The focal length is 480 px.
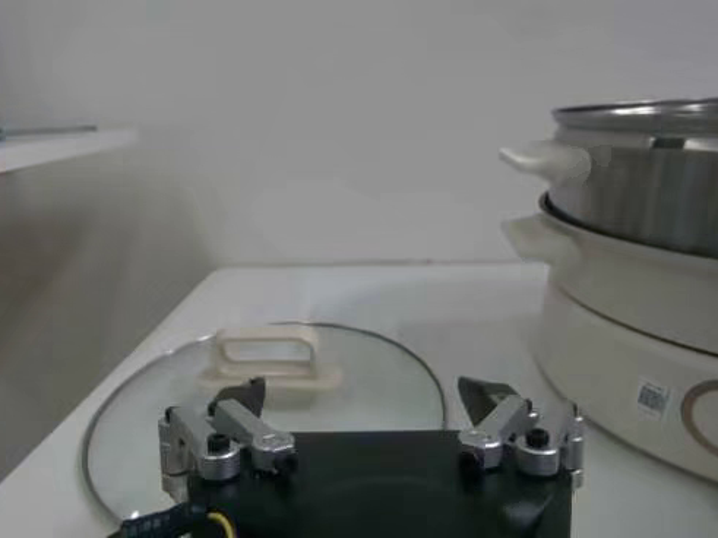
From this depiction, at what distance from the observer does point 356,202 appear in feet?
2.253

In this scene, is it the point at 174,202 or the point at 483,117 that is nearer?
the point at 483,117

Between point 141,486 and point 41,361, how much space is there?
63.2 cm

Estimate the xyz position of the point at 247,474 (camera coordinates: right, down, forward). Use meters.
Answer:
(-0.036, 0.066, 0.151)

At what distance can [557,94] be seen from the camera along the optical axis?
628 mm

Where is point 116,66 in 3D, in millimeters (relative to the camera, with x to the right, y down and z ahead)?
(-331, -276, 639)

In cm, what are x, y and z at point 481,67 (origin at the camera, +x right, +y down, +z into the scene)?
(15.6, -25.7, 62.2)

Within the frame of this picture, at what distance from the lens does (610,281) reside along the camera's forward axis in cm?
31.9

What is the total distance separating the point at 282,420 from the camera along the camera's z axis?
14.45 inches

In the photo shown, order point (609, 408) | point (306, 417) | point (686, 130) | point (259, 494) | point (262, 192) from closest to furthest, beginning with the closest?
point (259, 494) < point (686, 130) < point (609, 408) < point (306, 417) < point (262, 192)

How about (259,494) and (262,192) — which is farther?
(262,192)

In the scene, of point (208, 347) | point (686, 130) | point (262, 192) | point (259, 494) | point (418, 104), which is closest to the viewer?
point (259, 494)

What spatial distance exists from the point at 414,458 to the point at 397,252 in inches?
21.95

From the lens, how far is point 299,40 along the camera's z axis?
620 millimetres

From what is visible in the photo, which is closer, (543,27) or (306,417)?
(306,417)

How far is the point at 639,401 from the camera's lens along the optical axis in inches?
12.40

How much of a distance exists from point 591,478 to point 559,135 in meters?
0.237

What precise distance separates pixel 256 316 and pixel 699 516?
16.65 inches

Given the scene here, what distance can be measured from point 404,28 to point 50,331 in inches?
28.40

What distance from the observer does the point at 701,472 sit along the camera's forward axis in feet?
0.981

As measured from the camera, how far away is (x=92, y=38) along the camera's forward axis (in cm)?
62.8

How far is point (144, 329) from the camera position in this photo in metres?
0.767

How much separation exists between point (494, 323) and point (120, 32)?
23.79 inches
